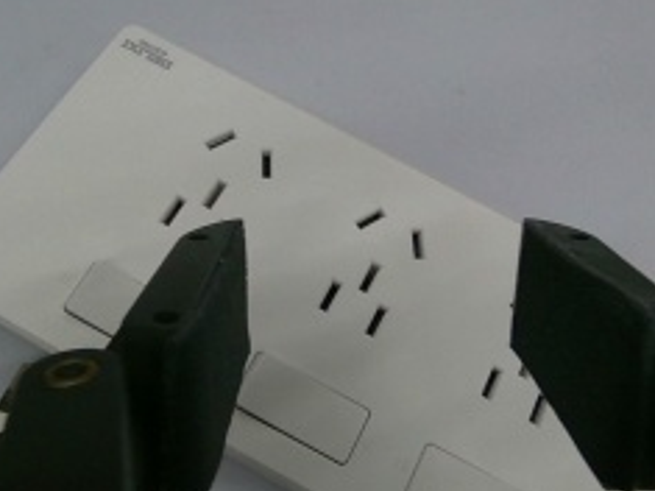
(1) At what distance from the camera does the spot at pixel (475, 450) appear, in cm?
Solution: approx. 14 cm
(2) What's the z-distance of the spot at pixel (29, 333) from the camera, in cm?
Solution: approx. 14 cm
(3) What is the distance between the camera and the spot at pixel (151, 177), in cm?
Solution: approx. 15 cm
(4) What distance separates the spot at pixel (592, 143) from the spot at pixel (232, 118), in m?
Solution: approx. 0.12 m
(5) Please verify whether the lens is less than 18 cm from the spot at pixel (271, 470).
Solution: yes
